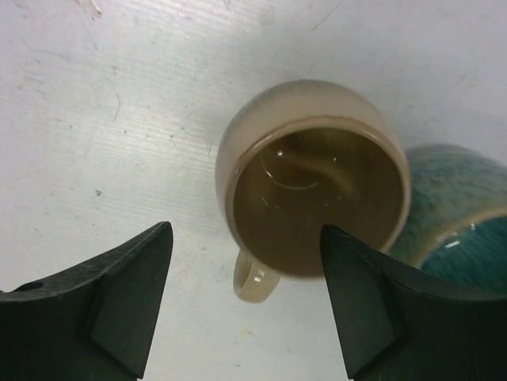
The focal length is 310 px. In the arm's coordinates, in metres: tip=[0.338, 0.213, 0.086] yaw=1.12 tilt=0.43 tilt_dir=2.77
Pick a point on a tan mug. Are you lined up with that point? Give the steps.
Tan mug: pixel (310, 158)
Where the gripper would land: (248, 224)
Gap right in the image ≈ 0.038 m
Gap up in the image ≈ 0.011 m
Image right, in the arm's axes = (cos(yaw), sin(yaw)) = (cos(1.12), sin(1.12)) = (0.436, 0.900)
Image up, in the arm's axes = (-sin(yaw), cos(yaw)) = (-0.900, 0.436)
Move = gap right × image right + gap up × image up = 0.038 × (0.436, 0.900) + 0.011 × (-0.900, 0.436) = (0.007, 0.039) m
Target = tip + move = (0.338, 0.213) + (0.007, 0.039) = (0.345, 0.252) m
Length of the move = √(0.007² + 0.039²) = 0.040 m
Lined up (within 0.02 m)? 0.040 ≥ 0.02, so no
